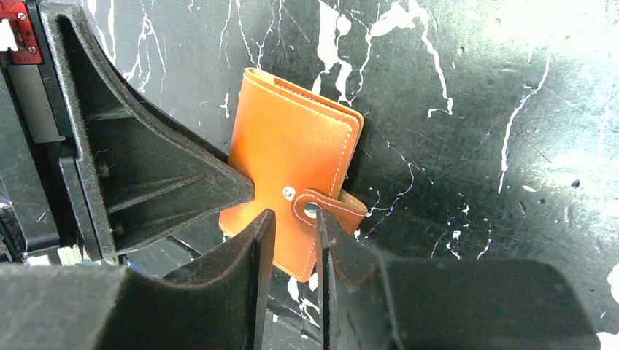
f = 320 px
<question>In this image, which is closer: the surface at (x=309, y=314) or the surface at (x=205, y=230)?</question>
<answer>The surface at (x=309, y=314)</answer>
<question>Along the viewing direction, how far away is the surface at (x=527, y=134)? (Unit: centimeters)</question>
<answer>12cm</answer>
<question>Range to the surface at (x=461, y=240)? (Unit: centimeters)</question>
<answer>15cm</answer>
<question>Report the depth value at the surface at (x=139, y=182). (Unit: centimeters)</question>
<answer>15cm</answer>
